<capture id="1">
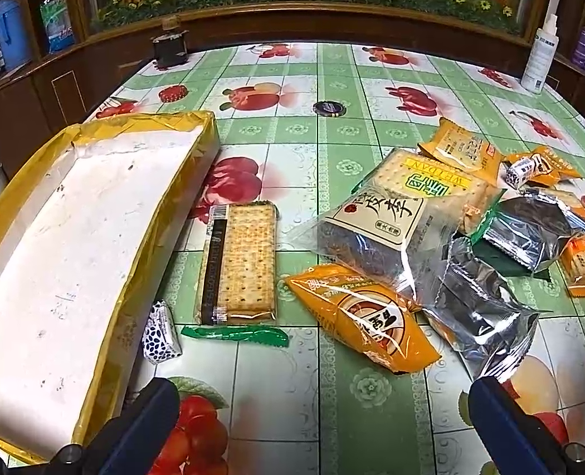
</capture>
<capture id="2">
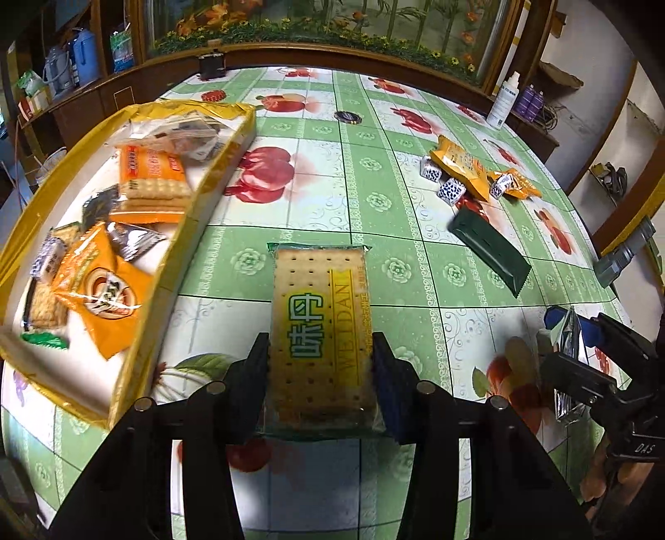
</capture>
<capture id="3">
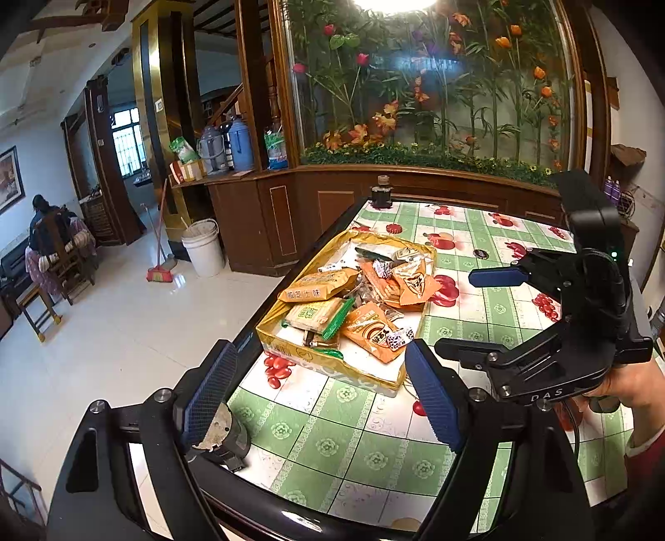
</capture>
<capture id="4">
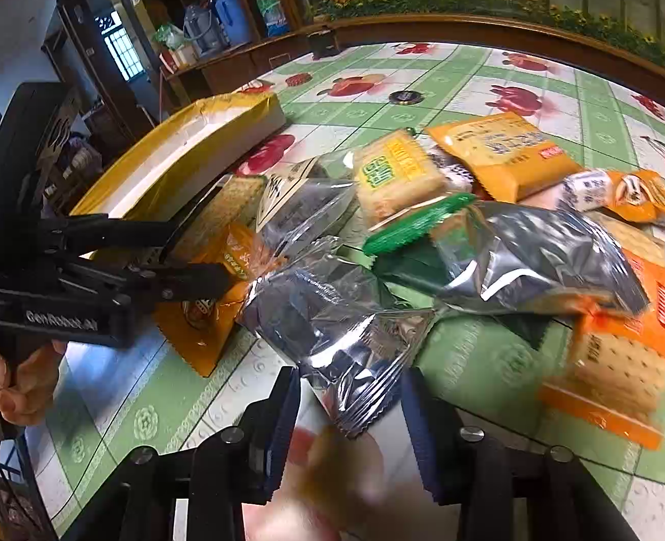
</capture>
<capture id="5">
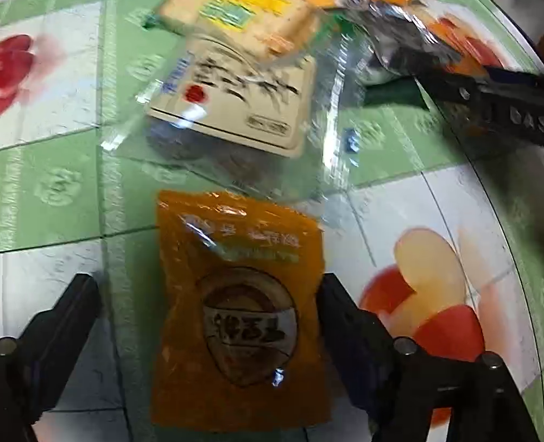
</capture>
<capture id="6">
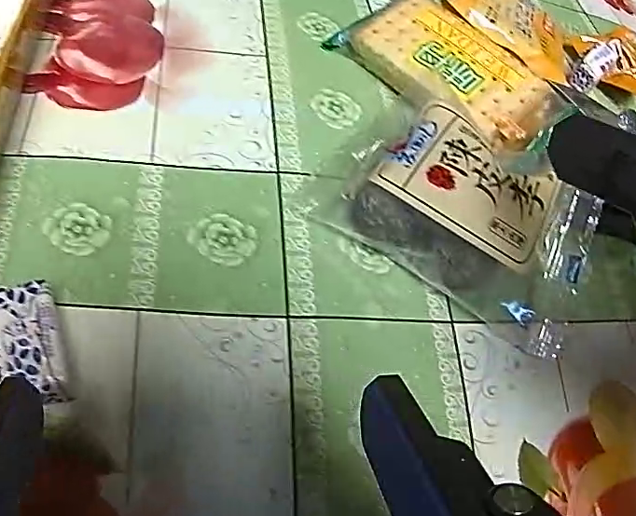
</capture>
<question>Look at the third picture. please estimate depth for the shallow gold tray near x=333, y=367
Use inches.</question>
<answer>10.7</answer>
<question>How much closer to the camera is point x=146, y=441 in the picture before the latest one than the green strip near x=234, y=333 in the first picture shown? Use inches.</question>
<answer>3.5</answer>
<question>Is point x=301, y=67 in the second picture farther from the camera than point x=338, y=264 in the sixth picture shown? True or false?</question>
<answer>true</answer>
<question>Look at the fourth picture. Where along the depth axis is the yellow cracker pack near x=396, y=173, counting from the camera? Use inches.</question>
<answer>6.6</answer>
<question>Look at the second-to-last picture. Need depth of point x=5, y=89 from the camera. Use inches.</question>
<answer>5.5</answer>
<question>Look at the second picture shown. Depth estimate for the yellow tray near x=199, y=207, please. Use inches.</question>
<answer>5.8</answer>
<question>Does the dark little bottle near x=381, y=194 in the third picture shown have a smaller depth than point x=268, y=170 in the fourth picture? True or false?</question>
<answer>false</answer>
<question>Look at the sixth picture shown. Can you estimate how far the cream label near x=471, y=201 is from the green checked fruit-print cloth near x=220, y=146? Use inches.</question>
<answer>3.7</answer>
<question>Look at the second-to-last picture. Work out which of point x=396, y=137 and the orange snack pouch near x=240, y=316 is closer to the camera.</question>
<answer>orange snack pouch near x=240, y=316</answer>
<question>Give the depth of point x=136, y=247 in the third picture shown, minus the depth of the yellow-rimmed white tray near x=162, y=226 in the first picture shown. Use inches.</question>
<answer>97.6</answer>
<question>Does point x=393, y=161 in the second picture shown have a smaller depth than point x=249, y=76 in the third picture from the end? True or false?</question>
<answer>true</answer>
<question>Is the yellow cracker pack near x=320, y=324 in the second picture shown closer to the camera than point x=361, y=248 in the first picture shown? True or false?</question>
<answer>true</answer>
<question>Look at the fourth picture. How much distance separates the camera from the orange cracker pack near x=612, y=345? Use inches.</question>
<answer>3.5</answer>
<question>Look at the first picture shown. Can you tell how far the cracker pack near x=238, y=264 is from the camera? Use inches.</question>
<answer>8.1</answer>
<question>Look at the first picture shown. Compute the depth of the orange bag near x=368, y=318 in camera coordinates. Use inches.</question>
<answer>7.1</answer>
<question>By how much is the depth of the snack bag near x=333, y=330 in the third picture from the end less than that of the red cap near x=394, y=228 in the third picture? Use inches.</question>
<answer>18.1</answer>
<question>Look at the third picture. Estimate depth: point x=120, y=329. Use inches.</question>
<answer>57.3</answer>
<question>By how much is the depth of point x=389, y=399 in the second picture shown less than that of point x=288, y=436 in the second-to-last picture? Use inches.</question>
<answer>0.9</answer>
